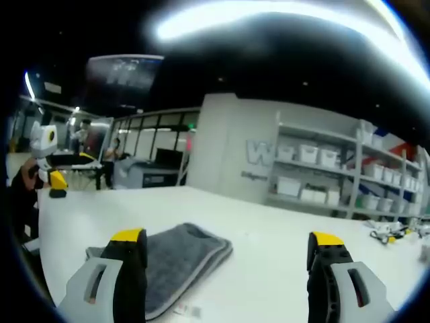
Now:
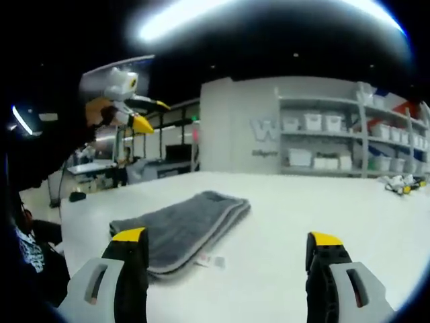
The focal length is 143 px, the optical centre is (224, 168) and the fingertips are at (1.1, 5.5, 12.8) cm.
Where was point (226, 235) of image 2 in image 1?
[205, 282]
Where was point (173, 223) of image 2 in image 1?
[154, 261]
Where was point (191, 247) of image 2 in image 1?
[169, 298]
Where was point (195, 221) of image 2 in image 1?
[175, 265]
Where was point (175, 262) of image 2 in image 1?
[153, 310]
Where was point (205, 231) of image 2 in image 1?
[183, 280]
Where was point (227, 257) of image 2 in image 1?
[205, 306]
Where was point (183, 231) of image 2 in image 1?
[163, 278]
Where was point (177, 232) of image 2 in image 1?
[156, 277]
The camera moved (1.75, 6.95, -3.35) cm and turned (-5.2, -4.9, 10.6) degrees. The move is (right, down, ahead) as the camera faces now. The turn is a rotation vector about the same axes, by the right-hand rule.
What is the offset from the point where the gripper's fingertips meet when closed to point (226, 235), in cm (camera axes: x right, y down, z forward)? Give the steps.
Match in image 1: (205, 282)
Lens distortion: too large to triangulate
Estimated depth ≈ 26.9 cm
Right of the camera ≈ 0.4 cm
Down from the camera ≈ 13.9 cm
From the fingertips = (right, down, depth) - fingertips = (0.4, 13.9, 26.9) - (1.1, 5.5, 12.8) = (-0.7, 8.4, 14.1) cm
Between the fingers? no
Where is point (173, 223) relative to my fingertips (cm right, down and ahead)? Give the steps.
Match in image 1: (154, 261)
Lens distortion: too large to triangulate
Estimated depth ≈ 25.6 cm
Right of the camera ≈ -10.1 cm
Down from the camera ≈ 11.1 cm
From the fingertips = (right, down, depth) - fingertips = (-10.1, 11.1, 25.6) - (1.1, 5.5, 12.8) = (-11.2, 5.6, 12.8) cm
Between the fingers? no
